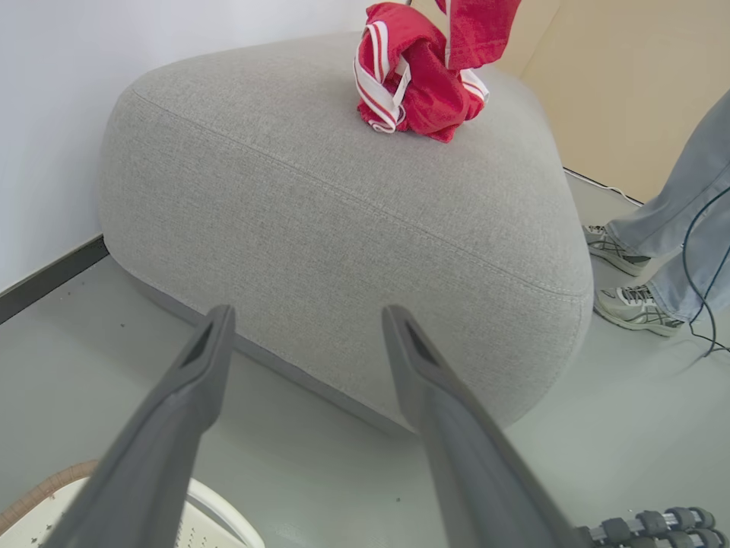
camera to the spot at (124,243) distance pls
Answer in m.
Approximately 0.404 meters
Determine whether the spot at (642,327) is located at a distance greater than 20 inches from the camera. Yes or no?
Yes
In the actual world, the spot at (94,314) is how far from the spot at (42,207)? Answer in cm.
Approximately 16.6 centimeters
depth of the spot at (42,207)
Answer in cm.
Approximately 43.2 centimeters
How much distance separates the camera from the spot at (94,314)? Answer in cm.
Approximately 50.0 centimeters
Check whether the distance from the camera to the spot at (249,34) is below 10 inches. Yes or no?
No
